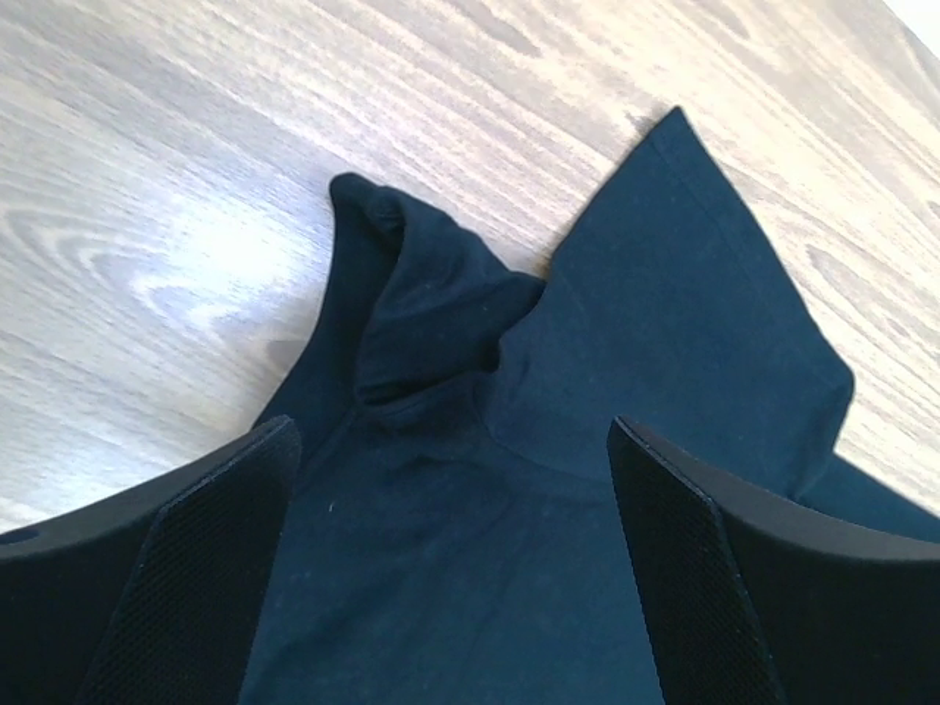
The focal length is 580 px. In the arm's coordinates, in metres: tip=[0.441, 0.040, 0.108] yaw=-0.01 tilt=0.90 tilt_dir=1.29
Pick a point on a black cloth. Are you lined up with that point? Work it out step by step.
Black cloth: at (451, 569)
Spot straight below the gripper: (396, 397)
Error right in the image ≈ 0.025 m
Error up in the image ≈ -0.076 m
Image right, in the arm's axes = (cos(yaw), sin(yaw)) = (cos(-0.01), sin(-0.01)) = (1.000, -0.010)
Image up, in the arm's axes = (-sin(yaw), cos(yaw)) = (0.010, 1.000)
Move = error right · image right + error up · image up = 0.025 · (1.000, -0.010) + (-0.076) · (0.010, 1.000) = (0.024, -0.076) m
Goal = tip + move = (0.441, 0.040) + (0.024, -0.076) = (0.465, -0.036) m
Length of the move = √(0.024² + (-0.076)²) = 0.080 m
Lined up (within 0.02 m)? 0.080 ≥ 0.02, so no
